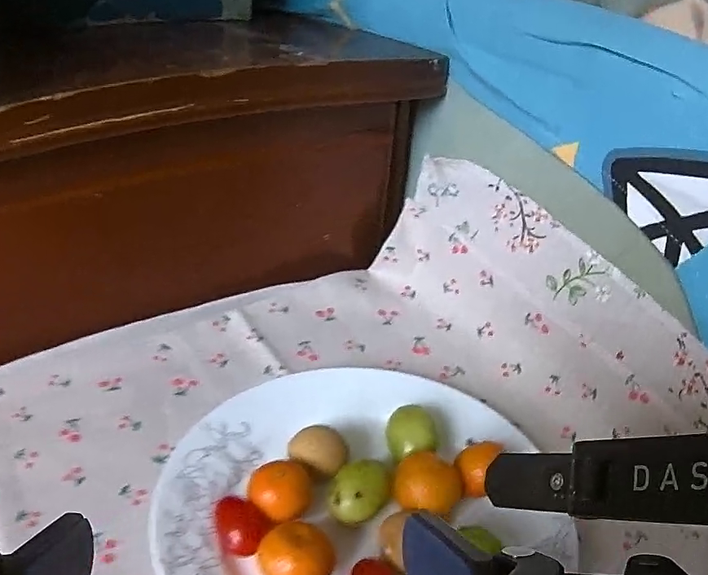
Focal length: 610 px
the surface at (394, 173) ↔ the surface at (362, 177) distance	3 cm
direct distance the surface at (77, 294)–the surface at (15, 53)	21 cm
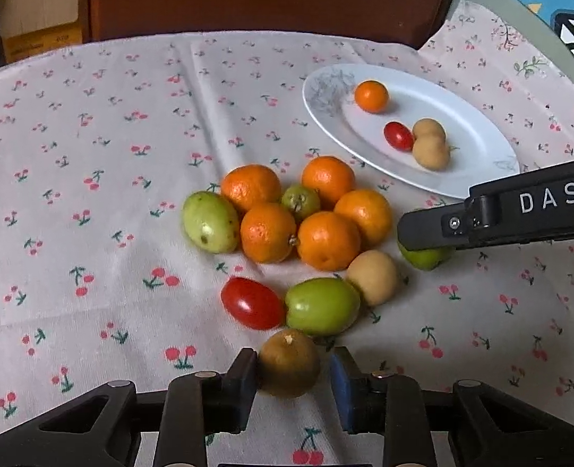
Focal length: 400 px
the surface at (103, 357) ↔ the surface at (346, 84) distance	31 cm
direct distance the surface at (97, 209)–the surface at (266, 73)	22 cm
